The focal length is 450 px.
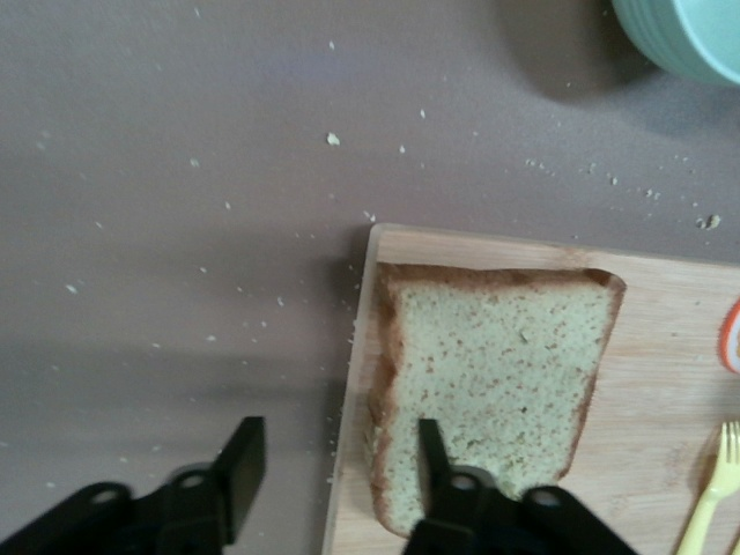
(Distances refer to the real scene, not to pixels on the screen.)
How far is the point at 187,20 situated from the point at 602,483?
318 millimetres

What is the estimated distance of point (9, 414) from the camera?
0.190 metres

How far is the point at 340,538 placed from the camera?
0.768ft

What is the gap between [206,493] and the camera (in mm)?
110

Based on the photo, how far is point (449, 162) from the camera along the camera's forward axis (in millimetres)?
202

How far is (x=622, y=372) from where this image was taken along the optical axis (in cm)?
24.4

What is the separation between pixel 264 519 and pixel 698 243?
0.922 ft

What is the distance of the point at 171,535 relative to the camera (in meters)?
0.088

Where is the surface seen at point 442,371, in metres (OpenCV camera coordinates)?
(0.030, 0.040, 0.195)

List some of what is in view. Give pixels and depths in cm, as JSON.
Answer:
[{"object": "wooden cutting board", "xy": [648, 346], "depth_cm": 24.2}]

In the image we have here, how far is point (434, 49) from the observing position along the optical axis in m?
0.186

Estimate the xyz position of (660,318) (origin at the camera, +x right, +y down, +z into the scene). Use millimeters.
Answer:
(155, 21, 238)

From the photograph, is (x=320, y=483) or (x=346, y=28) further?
(x=320, y=483)

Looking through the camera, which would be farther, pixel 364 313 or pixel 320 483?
pixel 320 483

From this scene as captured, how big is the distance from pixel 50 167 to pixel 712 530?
1.431 feet

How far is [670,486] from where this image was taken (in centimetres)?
28.0

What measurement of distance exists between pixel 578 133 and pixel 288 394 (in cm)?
18.7

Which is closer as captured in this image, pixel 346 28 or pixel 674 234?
pixel 346 28
